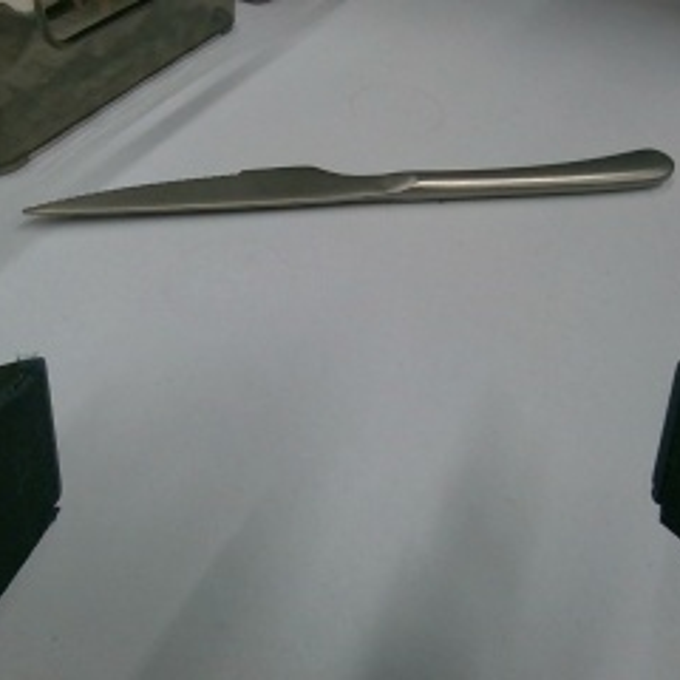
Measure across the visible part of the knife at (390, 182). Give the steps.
Physical size: about 22.3 cm
Opposite edges: (63, 199), (674, 168)
Apparent size = sqrt((674 - 63)^2 + (199 - 168)^2) = 612 px
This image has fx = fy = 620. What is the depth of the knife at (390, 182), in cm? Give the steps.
Distance = focal length * physical size / apparent size = 620 * 22.3 / 612 = 22.6 cm
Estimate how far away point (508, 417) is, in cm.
16.6
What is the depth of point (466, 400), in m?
0.168
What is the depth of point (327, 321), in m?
0.182
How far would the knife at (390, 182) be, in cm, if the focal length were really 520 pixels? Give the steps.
Distance = focal length * physical size / apparent size = 520 * 22.3 / 612 = 18.9 cm
